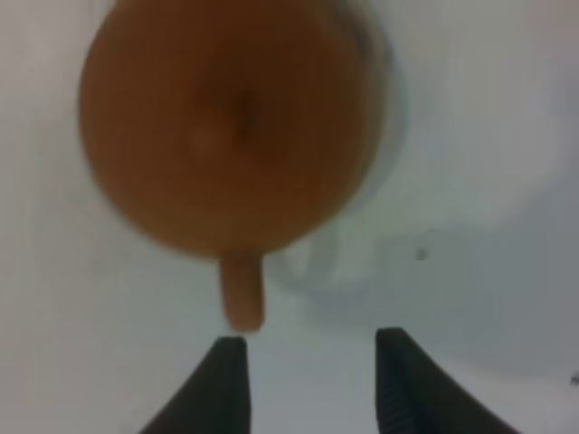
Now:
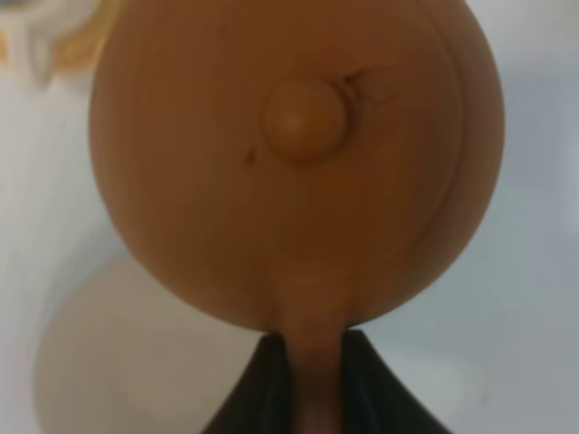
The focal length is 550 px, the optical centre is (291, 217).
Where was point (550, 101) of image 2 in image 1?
out of view
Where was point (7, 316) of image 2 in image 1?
[71, 27]
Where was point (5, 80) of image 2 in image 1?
out of view
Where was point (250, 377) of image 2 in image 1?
on the gripper
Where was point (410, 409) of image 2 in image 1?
on the gripper
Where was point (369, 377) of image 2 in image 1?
on the gripper
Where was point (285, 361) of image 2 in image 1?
on the gripper
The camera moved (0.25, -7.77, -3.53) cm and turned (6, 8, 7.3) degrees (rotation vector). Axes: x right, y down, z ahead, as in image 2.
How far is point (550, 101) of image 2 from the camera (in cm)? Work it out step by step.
In image 1: out of view, so can't triangulate
Estimated depth ≈ 26.3 cm
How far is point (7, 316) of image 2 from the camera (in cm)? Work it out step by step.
In image 1: (71, 27)
Lens distortion: small
With the camera's turn undone = (71, 27) rotated by (-6, -8, -7.3) degrees = (-36, 114)
Disparity in y = 114 - 316 = -202 px
Pixels from centre = 114 - 217 = -103 px
Depth = (focal length * move down - pixels from centre * move ahead) / disparity = (550 * (-7.77) - (-103) * (-3.53)) / (-202) = (-4273.5 - 363.59) / (-202) = -4637.09 / (-202) = 23.0 cm
